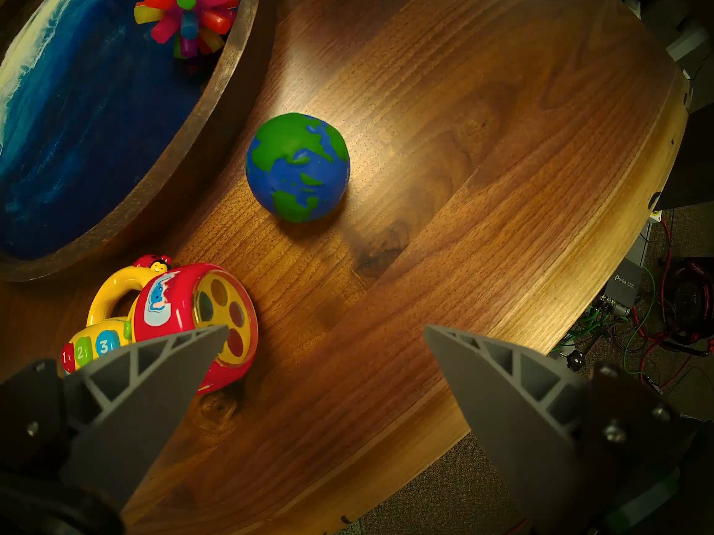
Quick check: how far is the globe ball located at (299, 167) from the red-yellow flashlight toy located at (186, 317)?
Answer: 9.6 cm
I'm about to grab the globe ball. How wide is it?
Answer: 6.0 cm
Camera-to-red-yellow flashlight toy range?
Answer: 14.7 cm
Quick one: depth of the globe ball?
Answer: 15.5 cm
